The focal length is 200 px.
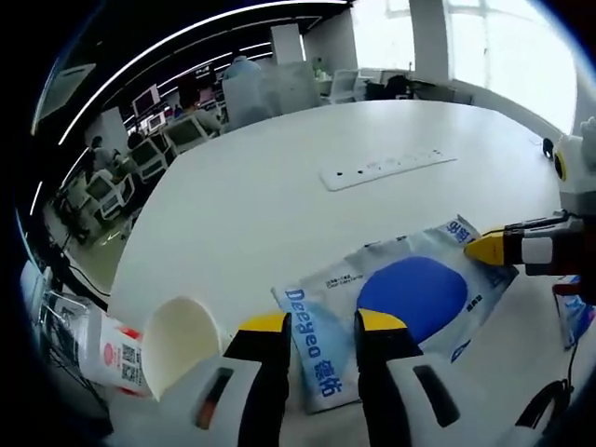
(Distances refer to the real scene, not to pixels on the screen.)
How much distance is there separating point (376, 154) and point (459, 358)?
13.85 inches

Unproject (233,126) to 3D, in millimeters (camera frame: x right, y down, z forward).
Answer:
(-391, -488, 777)

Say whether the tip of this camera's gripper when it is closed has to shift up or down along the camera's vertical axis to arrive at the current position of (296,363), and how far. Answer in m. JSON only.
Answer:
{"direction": "down", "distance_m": 0.051}

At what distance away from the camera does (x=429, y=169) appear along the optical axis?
29.8 centimetres

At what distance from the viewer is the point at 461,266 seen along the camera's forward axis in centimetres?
15.5

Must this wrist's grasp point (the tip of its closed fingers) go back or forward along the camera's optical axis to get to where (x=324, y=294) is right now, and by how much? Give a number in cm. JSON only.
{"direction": "forward", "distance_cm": 3.4}

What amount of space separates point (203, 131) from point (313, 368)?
6.872ft

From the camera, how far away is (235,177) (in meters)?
0.366

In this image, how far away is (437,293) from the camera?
0.463 ft

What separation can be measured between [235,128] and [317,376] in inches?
38.09

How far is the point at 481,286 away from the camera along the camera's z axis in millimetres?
134

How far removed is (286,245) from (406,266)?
0.131 metres

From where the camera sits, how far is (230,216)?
0.278 metres

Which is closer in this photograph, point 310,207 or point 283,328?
point 283,328

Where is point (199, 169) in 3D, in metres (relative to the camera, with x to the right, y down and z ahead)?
(-0.316, -0.163, 0.449)

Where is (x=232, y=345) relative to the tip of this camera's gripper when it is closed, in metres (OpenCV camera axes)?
(-0.036, 0.002, -0.051)

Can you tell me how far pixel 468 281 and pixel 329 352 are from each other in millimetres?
144

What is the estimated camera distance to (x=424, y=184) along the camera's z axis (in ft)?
0.880

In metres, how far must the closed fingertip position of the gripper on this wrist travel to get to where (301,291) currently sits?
0.039

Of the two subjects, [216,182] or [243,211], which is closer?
[243,211]

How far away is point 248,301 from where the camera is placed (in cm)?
18.0

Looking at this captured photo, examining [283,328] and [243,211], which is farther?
[243,211]

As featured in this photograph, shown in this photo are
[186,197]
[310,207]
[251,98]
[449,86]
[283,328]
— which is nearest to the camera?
[283,328]

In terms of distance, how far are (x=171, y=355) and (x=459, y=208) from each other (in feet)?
1.132

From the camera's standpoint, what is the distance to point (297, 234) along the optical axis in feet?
0.767

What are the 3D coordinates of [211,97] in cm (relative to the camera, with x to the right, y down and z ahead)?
(-160.4, -203.4, 220.2)

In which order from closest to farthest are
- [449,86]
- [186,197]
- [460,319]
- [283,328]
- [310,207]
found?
[283,328] < [460,319] < [310,207] < [186,197] < [449,86]
